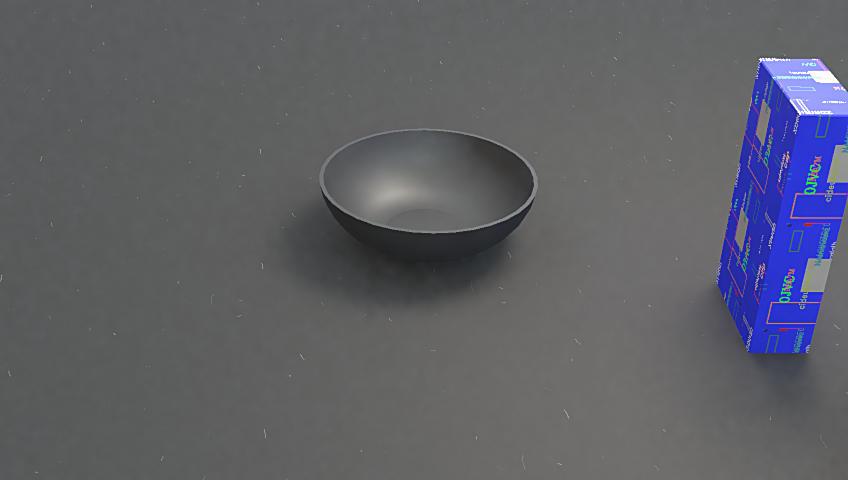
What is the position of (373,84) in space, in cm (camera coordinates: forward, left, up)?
(112.6, 5.0, 15.3)

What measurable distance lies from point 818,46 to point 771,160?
584mm

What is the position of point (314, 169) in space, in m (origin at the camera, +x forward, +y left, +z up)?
(0.972, 0.093, 0.060)

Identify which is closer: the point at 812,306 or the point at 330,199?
the point at 812,306

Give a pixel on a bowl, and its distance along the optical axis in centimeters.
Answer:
(428,192), 92.5 centimeters

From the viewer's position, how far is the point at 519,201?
0.878 meters

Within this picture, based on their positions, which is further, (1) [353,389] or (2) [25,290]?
(2) [25,290]

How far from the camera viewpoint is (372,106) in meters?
1.083

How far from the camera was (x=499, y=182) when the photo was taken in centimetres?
90.7

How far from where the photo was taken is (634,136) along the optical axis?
1.044 meters

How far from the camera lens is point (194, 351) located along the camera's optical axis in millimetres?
752

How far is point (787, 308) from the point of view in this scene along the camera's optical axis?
2.455ft

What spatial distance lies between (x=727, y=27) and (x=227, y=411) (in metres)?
0.821

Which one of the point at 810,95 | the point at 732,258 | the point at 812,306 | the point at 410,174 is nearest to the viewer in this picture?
the point at 810,95

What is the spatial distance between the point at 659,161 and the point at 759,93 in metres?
0.257

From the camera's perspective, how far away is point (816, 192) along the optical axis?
0.703m

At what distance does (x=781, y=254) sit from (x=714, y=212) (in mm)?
205

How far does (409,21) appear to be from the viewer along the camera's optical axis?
127.5 centimetres
